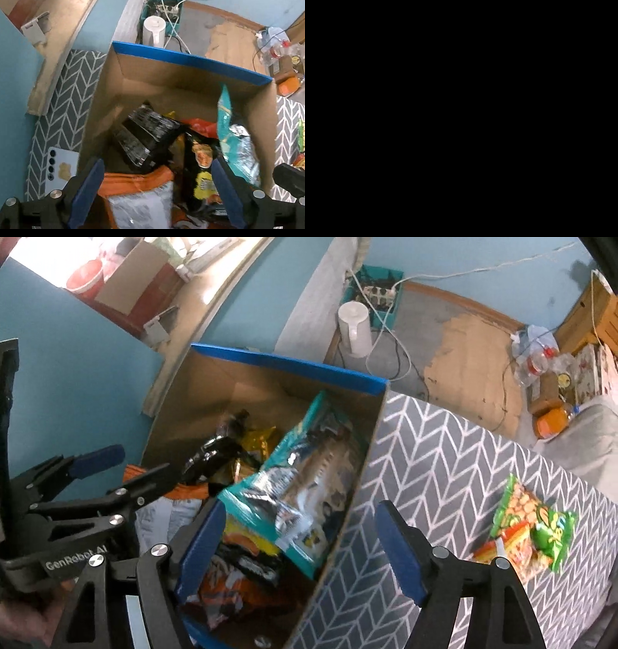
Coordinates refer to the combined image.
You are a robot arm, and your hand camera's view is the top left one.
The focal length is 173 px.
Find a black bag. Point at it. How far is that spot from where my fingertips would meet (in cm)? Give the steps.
Where the fingertips would meet: pixel (156, 157), depth ≈ 13.1 cm
Black bag: pixel (143, 140), depth ≈ 19.3 cm
Forward = object depth - fingertip depth = 19.3 - 13.1 = 6.2 cm
Right of the fingertips ≈ -1.4 cm
Down from the fingertips ≈ -0.3 cm
Total distance = √(forward² + right² + down²) = √(6.2² + (-1.4)² + (-0.3)²) = 6.4 cm
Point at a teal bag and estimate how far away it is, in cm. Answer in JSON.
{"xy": [233, 138], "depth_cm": 17.7}
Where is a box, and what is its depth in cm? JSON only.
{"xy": [194, 61], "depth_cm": 20.4}
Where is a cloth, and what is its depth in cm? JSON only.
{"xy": [59, 103], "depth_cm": 28.5}
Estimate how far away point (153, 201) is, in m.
0.135
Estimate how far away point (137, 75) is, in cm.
27.5
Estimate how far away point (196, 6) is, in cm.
115.2
